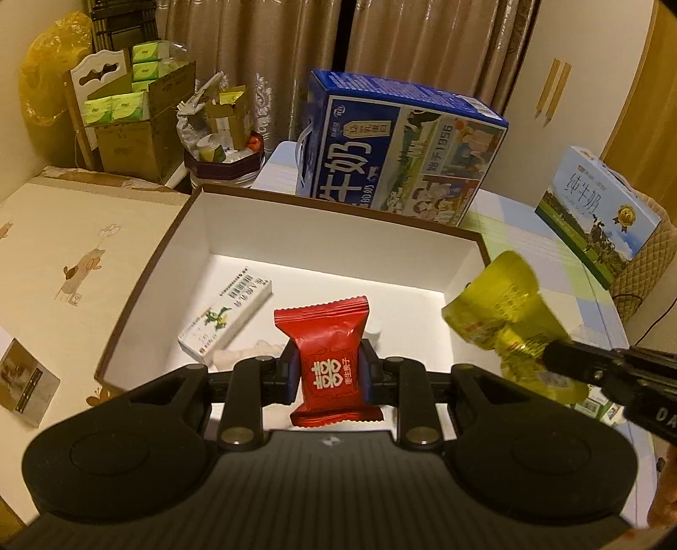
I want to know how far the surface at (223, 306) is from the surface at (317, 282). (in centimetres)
13.1 cm
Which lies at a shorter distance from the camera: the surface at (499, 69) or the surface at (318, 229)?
the surface at (318, 229)
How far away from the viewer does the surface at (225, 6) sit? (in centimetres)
106.0 cm
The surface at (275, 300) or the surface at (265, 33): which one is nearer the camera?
the surface at (275, 300)
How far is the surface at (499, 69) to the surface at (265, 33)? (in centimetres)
109.4 cm
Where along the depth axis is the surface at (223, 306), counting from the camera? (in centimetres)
33.2 cm
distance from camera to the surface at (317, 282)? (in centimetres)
41.1 cm
